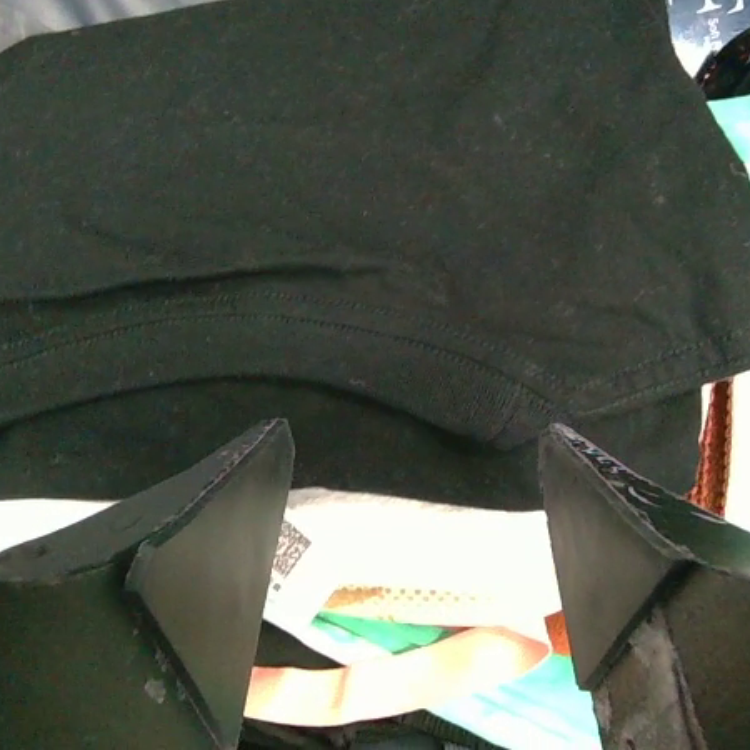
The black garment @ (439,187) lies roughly 8.4 centimeters from the fingertips.
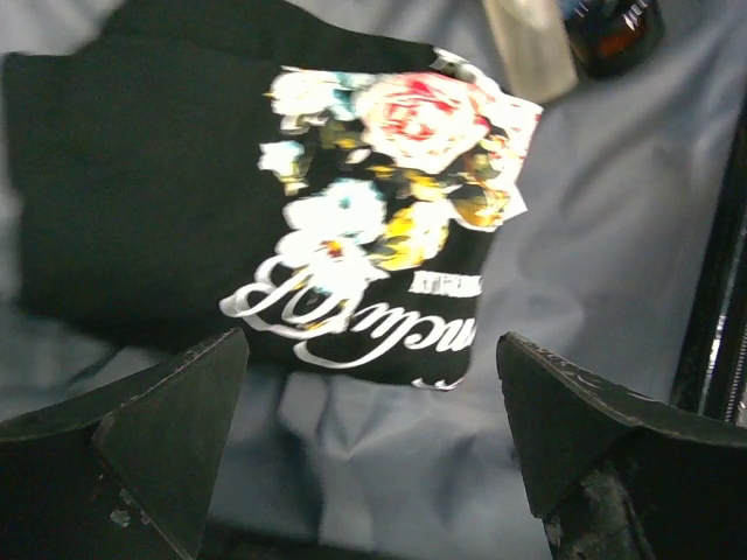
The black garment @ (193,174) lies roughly 13.8 centimeters from the fingertips.
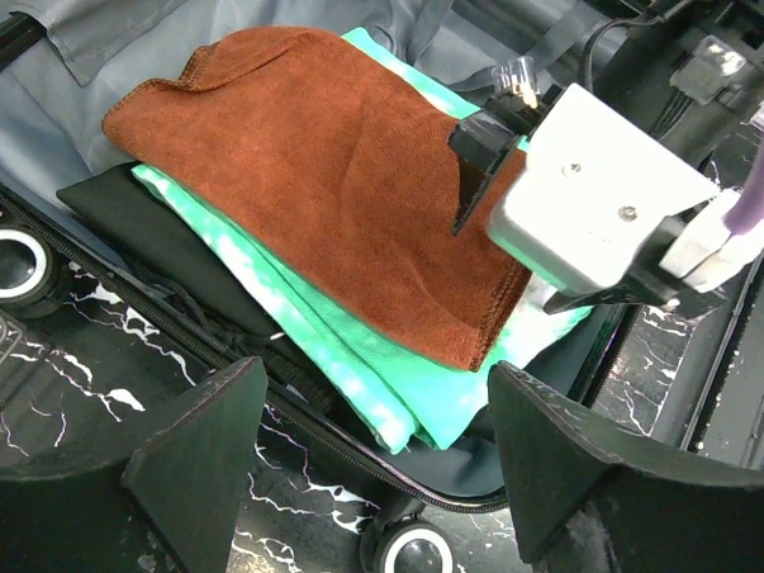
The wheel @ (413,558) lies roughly 21.8 centimeters from the fingertips.
